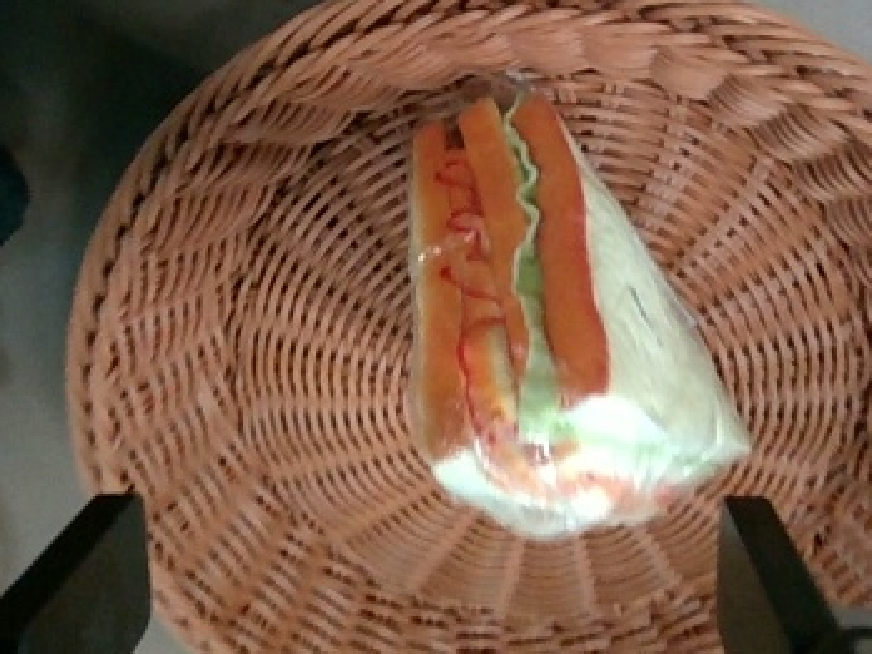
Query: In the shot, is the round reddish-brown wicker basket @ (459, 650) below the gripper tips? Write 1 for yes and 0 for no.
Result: 1
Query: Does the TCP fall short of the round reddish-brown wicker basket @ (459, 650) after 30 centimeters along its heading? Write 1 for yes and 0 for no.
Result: 0
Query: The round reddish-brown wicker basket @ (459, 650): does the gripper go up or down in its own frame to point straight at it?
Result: down
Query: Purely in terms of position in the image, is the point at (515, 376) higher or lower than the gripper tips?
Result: higher
